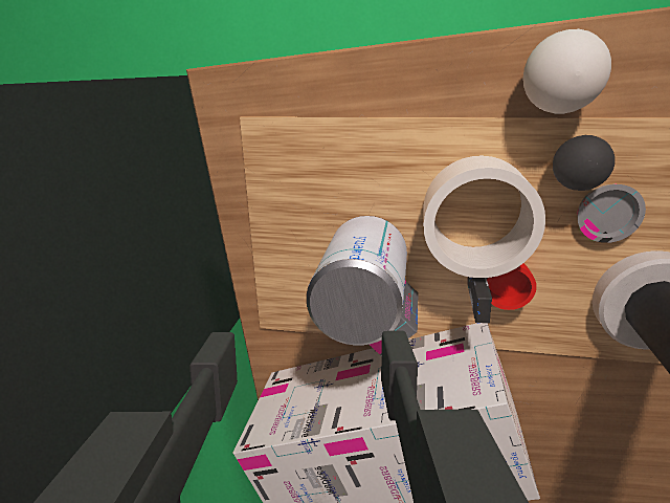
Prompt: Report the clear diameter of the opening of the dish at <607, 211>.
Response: Approximately 4 cm.

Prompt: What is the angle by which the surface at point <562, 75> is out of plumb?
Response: Approximately 71 degrees.

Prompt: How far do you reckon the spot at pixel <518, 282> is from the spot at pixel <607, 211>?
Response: Approximately 9 cm.

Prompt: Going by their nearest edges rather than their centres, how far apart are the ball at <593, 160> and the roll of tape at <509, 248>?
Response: Approximately 2 cm.

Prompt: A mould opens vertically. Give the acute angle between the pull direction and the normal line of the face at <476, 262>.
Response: Approximately 90 degrees.

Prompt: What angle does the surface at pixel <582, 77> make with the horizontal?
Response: Approximately 9 degrees.

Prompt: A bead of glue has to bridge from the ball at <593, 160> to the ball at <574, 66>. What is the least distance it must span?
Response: Approximately 2 cm.

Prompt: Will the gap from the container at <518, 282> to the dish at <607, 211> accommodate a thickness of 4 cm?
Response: Yes.

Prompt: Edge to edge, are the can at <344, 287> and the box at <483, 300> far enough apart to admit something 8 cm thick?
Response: No.

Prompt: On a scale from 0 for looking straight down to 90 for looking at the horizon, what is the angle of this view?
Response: Approximately 25 degrees.

